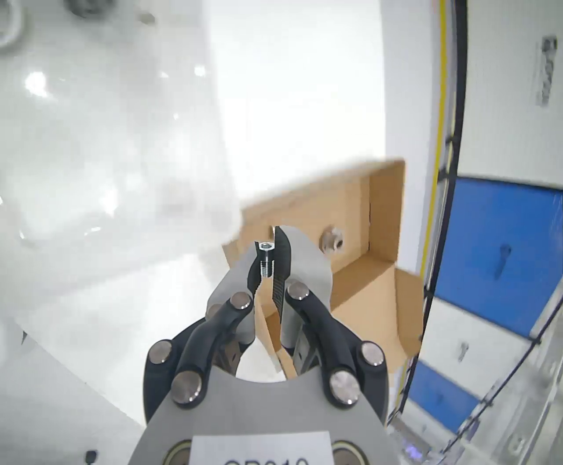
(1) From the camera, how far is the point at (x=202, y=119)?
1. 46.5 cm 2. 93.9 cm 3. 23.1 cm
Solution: 3
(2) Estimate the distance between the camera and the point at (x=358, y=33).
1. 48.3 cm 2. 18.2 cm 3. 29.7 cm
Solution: 3
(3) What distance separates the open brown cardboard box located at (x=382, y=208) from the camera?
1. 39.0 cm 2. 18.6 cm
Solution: 1
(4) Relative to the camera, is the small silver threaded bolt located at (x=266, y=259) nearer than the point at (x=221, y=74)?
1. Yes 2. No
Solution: 1
